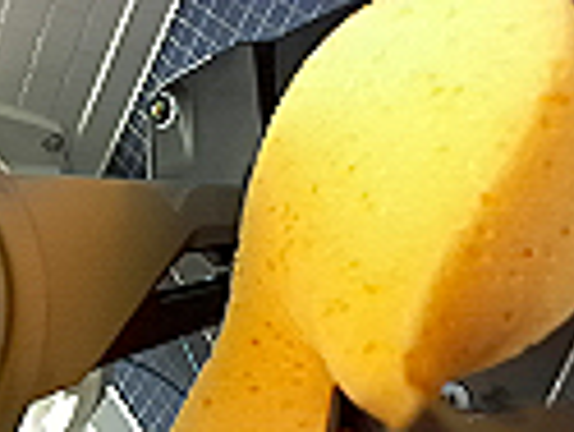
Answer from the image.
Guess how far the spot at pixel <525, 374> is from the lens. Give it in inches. 14.0 inches
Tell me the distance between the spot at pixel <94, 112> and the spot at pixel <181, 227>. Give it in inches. 41.2 inches
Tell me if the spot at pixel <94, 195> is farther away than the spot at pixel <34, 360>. yes
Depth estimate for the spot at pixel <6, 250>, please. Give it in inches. 4.2 inches
